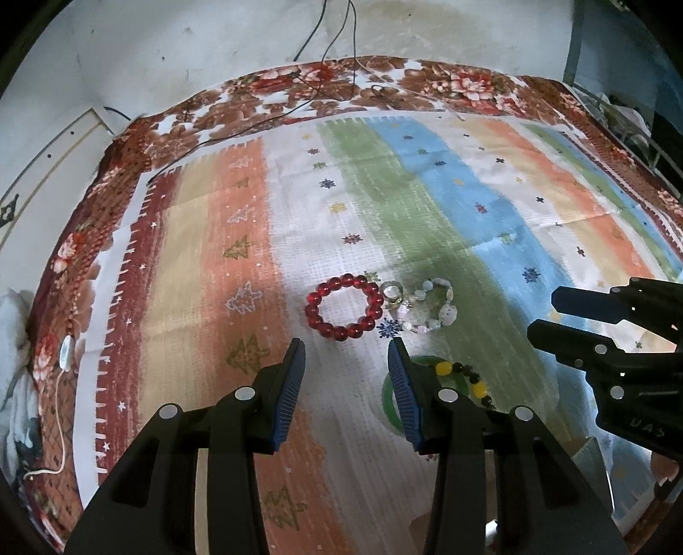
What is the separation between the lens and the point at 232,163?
0.42 meters

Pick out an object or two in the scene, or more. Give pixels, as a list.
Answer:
- red bracelet [342, 305]

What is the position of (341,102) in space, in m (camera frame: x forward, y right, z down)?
(0.576, -0.011, -0.475)

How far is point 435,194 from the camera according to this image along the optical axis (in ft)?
1.14

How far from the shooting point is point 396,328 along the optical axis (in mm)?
238

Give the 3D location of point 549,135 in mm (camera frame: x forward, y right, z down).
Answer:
(539, 639, -459)

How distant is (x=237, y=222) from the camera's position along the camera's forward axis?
32.9cm

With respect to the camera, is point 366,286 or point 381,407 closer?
point 381,407

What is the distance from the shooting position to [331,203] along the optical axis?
0.34 m

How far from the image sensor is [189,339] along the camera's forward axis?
0.23 meters

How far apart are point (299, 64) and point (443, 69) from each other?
19.74 inches

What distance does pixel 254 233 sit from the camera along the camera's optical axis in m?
0.32

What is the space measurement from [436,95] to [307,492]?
92.7 cm

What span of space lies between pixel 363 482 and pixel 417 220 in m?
0.29

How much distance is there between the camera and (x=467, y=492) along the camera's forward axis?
0.04 m

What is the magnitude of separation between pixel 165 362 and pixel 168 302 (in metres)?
0.08

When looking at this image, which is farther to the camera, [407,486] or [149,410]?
[149,410]

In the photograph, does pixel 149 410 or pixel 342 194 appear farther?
pixel 342 194
